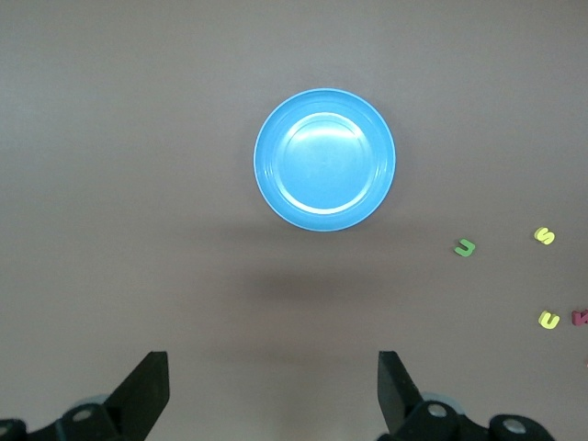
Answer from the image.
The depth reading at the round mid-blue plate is 512 mm.
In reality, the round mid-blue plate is 196 mm wide.
